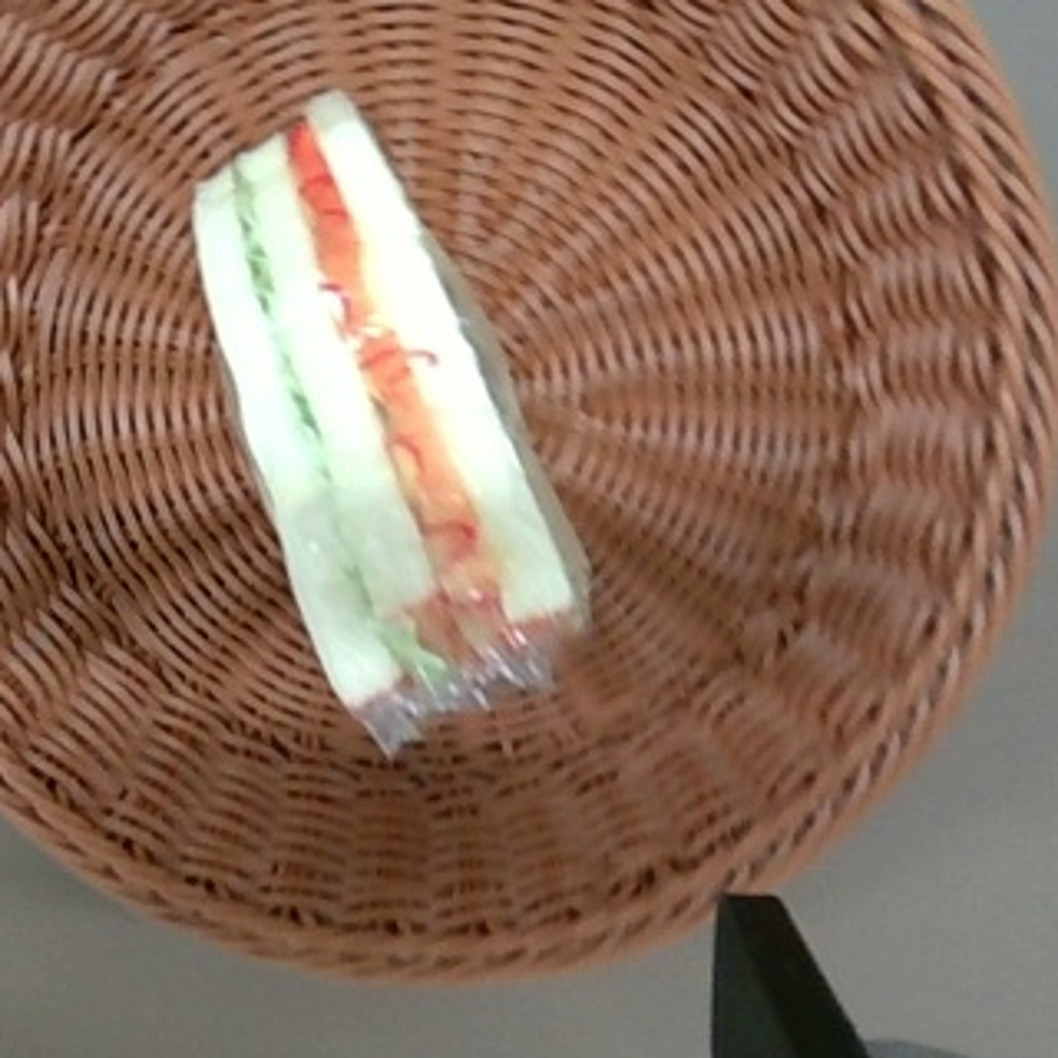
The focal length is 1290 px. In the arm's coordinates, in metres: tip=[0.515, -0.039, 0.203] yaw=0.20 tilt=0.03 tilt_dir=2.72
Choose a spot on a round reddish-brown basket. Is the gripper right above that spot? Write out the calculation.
Round reddish-brown basket: at (679, 90)
Where the gripper would land: (380, 747)
Gap right in the picture ≈ 0.068 m
Gap up in the picture ≈ 0.130 m
Picture right, in the arm's axes = (cos(yaw), sin(yaw)) = (cos(0.20), sin(0.20)) = (0.980, 0.199)
Picture up, in the arm's axes = (-sin(yaw), cos(yaw)) = (-0.199, 0.980)
Move = gap right · picture right + gap up · picture up = 0.068 · (0.980, 0.199) + 0.130 · (-0.199, 0.980) = (0.041, 0.141) m
New position = tip + move = (0.515, -0.039) + (0.041, 0.141) = (0.556, 0.102) m
Length of the move = √(0.041² + 0.141²) = 0.147 m
Lined up (within 0.02 m)? 0.147 ≥ 0.02, so no
